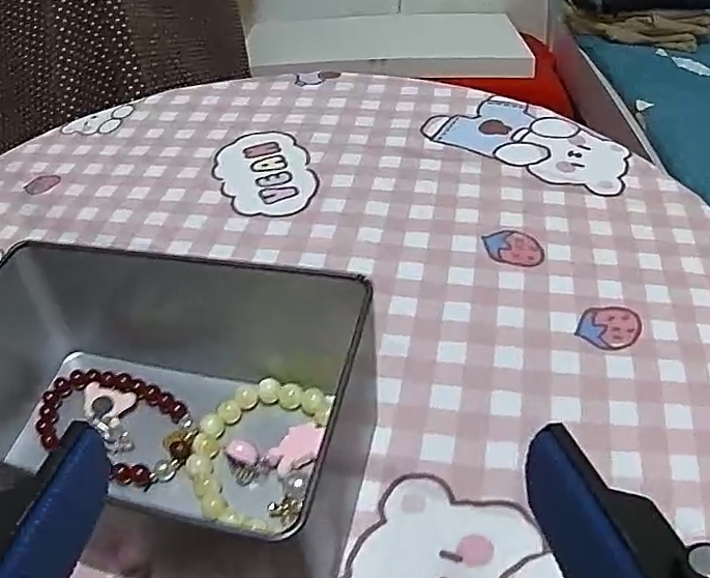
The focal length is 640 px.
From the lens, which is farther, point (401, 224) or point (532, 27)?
point (532, 27)

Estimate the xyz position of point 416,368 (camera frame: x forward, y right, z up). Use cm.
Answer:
(26.2, 2.5, -3.3)

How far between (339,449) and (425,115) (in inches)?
11.77

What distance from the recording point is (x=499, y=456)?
0.745 ft

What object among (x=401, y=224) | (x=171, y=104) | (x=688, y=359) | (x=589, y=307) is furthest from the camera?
(x=171, y=104)

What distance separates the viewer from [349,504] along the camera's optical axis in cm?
20.1

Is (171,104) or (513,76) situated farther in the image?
(513,76)

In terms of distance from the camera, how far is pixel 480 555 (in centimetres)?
19.9

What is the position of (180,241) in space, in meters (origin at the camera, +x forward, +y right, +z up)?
(0.332, -0.093, 0.025)

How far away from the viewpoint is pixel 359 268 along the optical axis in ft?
1.013

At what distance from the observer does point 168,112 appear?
1.462 feet

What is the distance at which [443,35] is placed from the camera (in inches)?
53.08

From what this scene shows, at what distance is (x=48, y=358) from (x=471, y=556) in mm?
191

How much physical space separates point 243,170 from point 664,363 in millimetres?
260

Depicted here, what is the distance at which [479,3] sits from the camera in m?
1.435

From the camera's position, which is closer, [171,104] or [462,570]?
[462,570]

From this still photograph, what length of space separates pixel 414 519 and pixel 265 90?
13.75 inches

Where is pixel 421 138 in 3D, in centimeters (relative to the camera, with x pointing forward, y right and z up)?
(39.7, 4.3, 9.5)

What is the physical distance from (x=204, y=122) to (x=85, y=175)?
9.3cm

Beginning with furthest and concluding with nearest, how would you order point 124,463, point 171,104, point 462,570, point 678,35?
point 678,35, point 171,104, point 124,463, point 462,570

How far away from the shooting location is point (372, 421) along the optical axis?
22.8cm

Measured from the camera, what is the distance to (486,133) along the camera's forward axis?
399mm

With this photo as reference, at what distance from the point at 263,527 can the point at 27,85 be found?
0.801 meters
